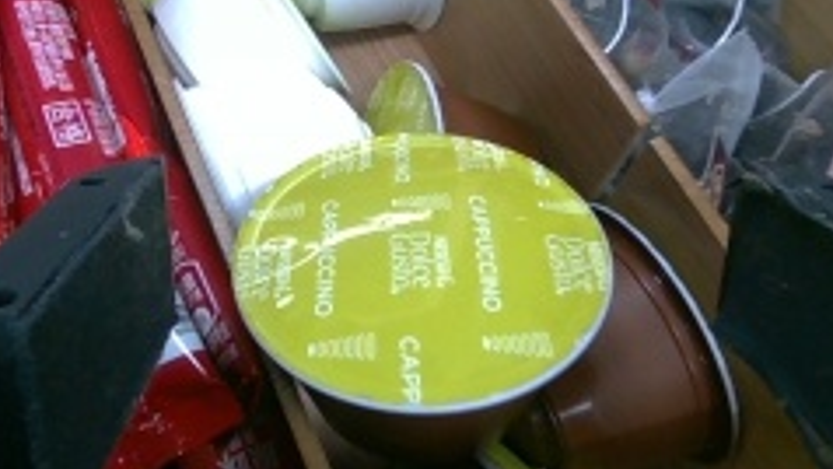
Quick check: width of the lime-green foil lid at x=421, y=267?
approx. 5.1 cm
